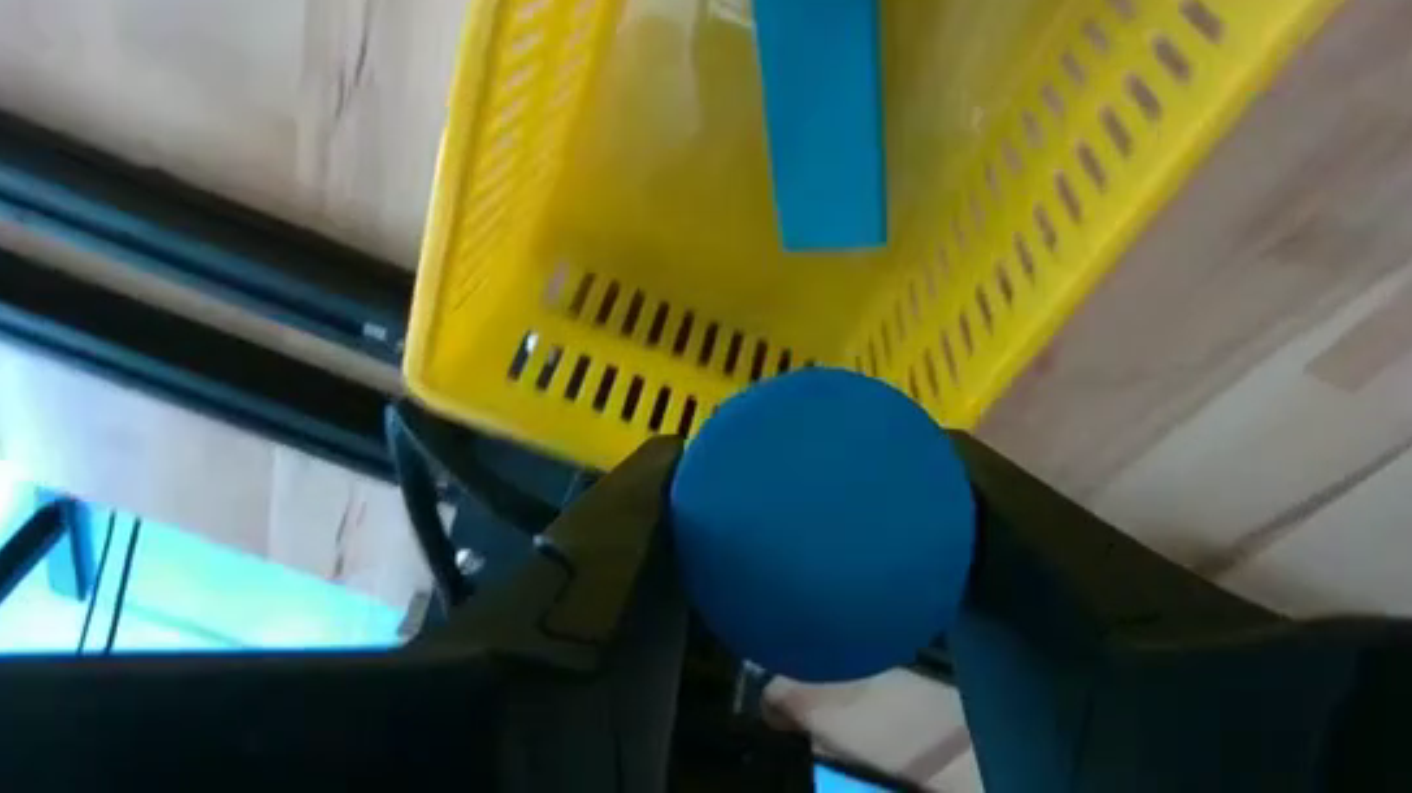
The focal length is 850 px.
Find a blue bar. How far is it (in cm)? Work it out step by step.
Pixel: (823, 66)
Endpoints: (761, 68), (883, 62)
Apparent size = √((883 − 761)² + (68 − 62)²) = 122 px
Actual size ≈ 2.4 cm
Depth = focal length × actual size ÷ apparent size = 850 × 2.4 ÷ 122 = 16.7 cm
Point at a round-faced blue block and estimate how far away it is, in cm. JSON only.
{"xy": [823, 518], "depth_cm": 8.4}
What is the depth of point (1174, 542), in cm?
26.5
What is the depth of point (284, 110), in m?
0.214
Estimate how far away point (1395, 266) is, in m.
0.197
